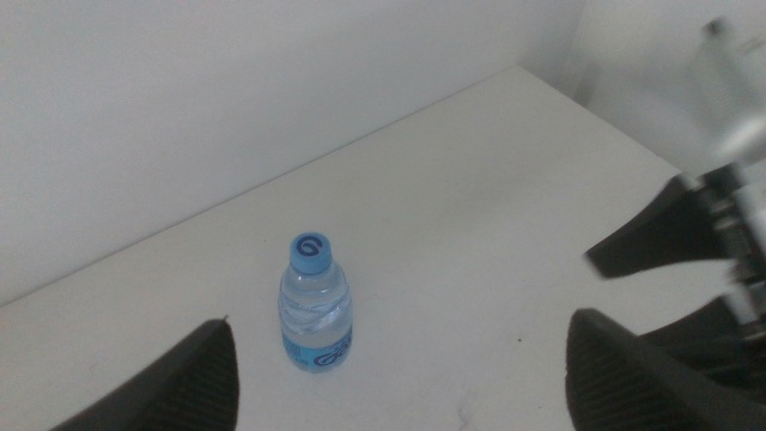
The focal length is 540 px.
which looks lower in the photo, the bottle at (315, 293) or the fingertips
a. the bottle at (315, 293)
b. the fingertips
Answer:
b
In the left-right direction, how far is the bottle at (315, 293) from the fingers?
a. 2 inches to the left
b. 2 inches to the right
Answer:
a
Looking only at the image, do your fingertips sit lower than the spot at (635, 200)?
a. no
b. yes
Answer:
b
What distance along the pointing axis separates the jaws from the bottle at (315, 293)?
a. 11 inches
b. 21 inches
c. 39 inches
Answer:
a
